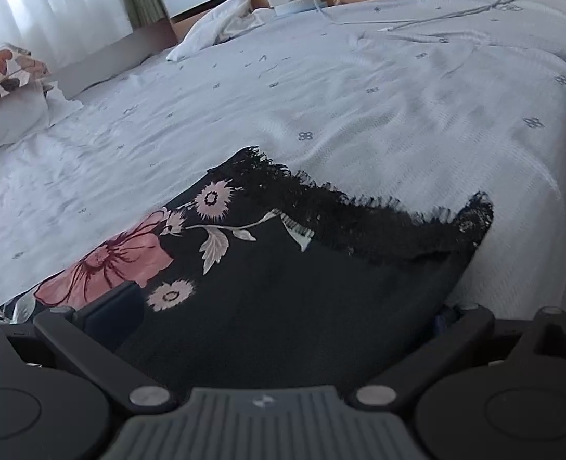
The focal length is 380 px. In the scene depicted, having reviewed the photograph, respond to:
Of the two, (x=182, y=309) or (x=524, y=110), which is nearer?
(x=182, y=309)

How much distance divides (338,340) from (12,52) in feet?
4.270

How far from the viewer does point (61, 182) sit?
0.439 meters

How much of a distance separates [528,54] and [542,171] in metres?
0.192

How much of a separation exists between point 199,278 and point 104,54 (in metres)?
1.727

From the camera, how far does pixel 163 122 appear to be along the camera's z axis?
477mm

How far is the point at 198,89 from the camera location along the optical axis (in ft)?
1.815

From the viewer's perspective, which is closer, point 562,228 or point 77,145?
point 562,228

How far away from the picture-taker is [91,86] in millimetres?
1529

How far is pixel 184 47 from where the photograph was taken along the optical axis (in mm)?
969

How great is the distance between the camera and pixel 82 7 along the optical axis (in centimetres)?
135.6

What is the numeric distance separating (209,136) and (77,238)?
15.6 centimetres

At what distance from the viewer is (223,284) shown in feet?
0.574

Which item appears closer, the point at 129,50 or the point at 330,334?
the point at 330,334

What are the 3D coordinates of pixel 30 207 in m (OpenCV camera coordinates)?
(-0.310, -0.020, 0.406)

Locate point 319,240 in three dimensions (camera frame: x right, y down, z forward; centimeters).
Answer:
(1.7, 0.5, 17.9)

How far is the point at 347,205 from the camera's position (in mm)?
192

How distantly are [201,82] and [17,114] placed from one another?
2.656 ft

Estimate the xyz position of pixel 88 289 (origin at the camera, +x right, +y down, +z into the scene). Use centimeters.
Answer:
(-11.1, 3.6, 20.2)

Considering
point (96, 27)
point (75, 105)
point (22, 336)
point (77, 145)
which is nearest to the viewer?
point (22, 336)

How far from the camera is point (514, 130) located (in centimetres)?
19.4

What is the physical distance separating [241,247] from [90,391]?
0.138m

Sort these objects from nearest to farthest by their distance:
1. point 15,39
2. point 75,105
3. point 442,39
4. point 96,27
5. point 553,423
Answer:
point 553,423, point 442,39, point 75,105, point 15,39, point 96,27
